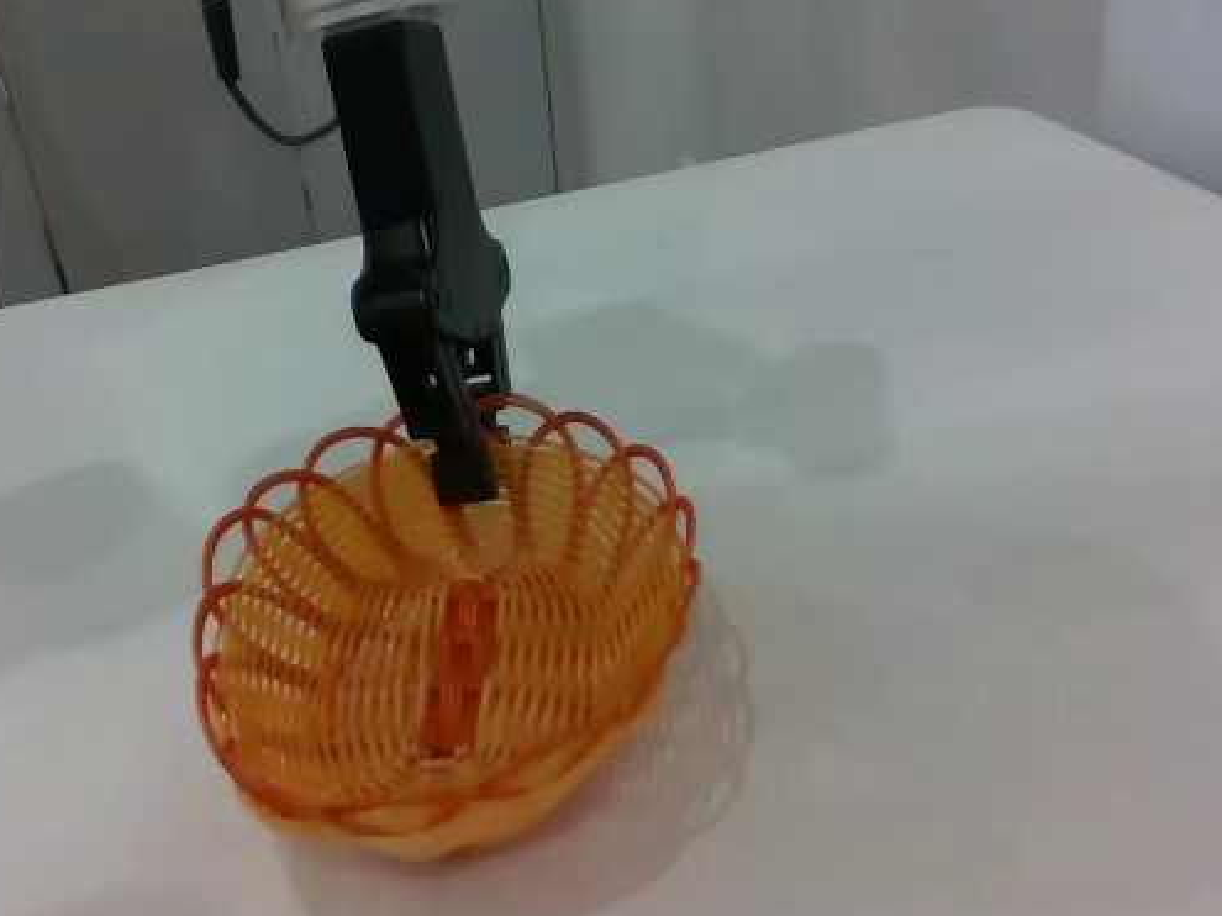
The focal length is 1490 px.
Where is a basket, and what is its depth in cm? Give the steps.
Position in the image: (361, 712)
Endpoints: (198, 686), (697, 576)
Size in the image = √((697 − 198)² + (686 − 576)²) = 511 px
Real size ≈ 14.1 cm
Depth = focal length × real size / size in the image = 1490 × 14.1 / 511 = 41.1 cm
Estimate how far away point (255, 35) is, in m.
1.902
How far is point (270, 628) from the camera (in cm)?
44.0
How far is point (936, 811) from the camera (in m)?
0.398
